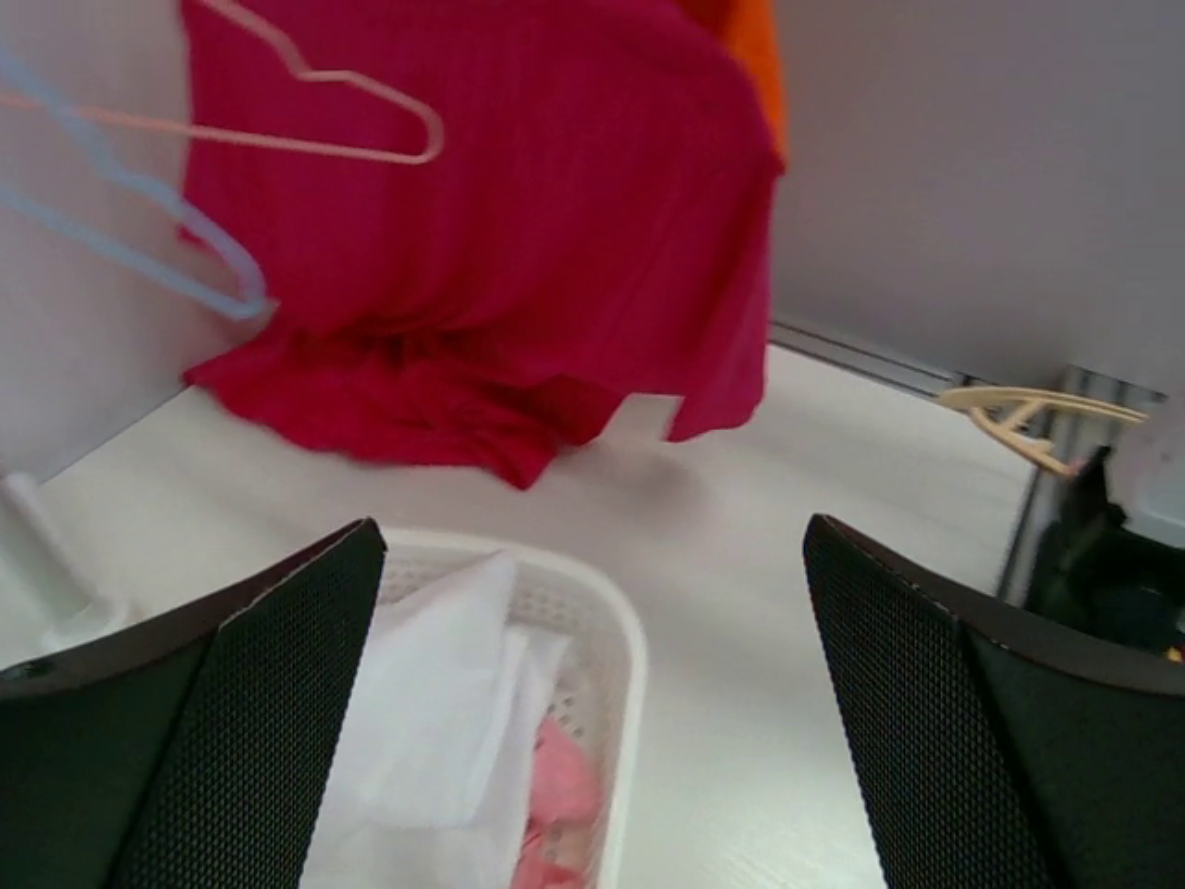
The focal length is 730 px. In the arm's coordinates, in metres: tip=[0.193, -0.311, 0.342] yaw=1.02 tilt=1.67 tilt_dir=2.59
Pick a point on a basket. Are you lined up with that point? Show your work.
Basket: at (565, 597)
Spot straight below the gripper: (608, 873)
Offset right in the image ≈ -0.024 m
Offset up in the image ≈ 0.154 m
Image right, in the arm's axes = (cos(yaw), sin(yaw)) = (cos(1.02), sin(1.02)) = (0.523, 0.852)
Image up, in the arm's axes = (-sin(yaw), cos(yaw)) = (-0.852, 0.523)
Move = offset right × image right + offset up × image up = -0.024 × (0.523, 0.852) + 0.154 × (-0.852, 0.523) = (-0.144, 0.060) m
Target = tip + move = (0.193, -0.311) + (-0.144, 0.060) = (0.049, -0.251) m
Length of the move = √((-0.144)² + 0.060²) = 0.156 m
Lined up (within 0.02 m)? 0.156 ≥ 0.02, so no
